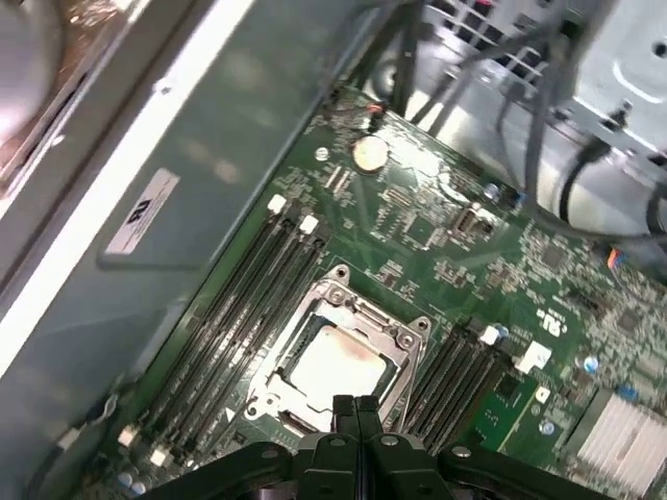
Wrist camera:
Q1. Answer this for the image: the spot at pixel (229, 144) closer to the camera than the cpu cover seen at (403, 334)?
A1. yes

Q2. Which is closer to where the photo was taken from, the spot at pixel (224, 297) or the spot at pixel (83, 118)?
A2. spot at pixel (83, 118)

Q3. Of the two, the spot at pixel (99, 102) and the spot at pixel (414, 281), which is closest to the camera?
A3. spot at pixel (99, 102)

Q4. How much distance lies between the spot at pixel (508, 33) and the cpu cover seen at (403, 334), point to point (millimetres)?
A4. 175

